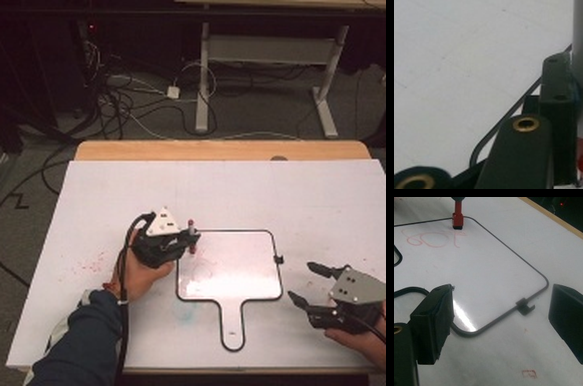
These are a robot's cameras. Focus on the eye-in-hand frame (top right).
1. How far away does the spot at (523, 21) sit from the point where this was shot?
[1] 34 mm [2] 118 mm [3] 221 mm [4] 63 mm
[3] 221 mm
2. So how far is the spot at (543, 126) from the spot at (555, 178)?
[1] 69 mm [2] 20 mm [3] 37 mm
[2] 20 mm
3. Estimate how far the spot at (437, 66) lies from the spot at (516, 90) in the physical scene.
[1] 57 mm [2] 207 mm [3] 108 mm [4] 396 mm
[1] 57 mm
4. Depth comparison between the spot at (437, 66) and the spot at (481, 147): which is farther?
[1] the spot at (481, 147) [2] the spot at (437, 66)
[2] the spot at (437, 66)
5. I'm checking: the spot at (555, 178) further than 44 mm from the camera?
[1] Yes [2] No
[1] Yes
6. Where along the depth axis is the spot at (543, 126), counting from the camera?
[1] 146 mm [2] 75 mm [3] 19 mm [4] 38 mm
[2] 75 mm
